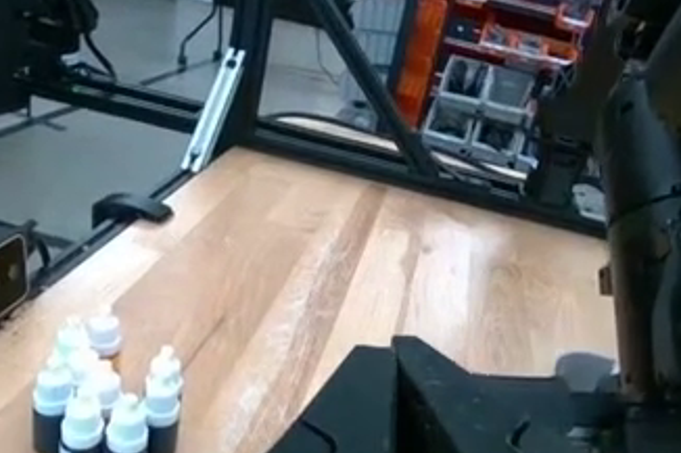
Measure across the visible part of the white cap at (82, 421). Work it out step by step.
Physical size ~ 2.5 cm
Opposite edges: (82, 389), (82, 447)
Size in pixels = 447 - 389 = 58 px
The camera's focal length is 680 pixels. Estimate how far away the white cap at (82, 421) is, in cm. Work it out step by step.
Depth = focal length * physical size / size in pixels = 680 * 2.5 / 58 = 29.3 cm
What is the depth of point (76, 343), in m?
0.331
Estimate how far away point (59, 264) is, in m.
0.474
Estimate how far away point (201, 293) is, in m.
0.474
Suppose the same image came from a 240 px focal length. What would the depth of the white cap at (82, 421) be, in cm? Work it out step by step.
Depth = focal length * physical size / size in pixels = 240 * 2.5 / 58 = 10.3 cm
